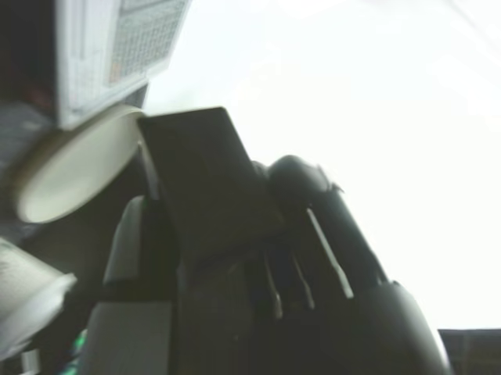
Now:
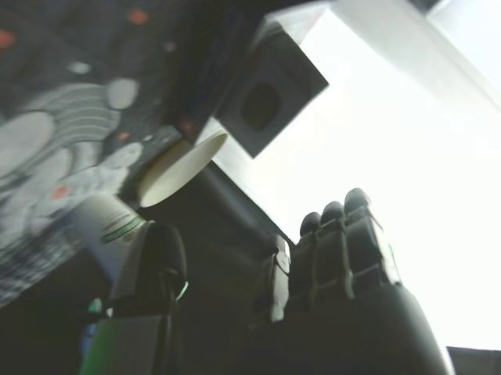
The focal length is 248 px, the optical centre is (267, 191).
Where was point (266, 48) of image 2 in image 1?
out of view
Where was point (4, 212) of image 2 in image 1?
out of view
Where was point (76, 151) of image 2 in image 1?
out of view
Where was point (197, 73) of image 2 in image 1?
out of view
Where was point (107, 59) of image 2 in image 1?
out of view
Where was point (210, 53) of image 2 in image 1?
out of view
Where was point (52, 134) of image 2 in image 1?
out of view
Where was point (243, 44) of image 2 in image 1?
out of view
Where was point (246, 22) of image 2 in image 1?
out of view
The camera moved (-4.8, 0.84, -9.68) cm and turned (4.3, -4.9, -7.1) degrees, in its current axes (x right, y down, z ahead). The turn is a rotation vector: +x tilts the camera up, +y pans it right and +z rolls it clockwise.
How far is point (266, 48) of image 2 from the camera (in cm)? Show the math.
Match in image 1: out of view, so can't triangulate
Estimated depth ~ 18.4 cm
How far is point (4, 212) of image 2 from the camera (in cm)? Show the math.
Match in image 1: out of view, so can't triangulate
Estimated depth ~ 16.3 cm
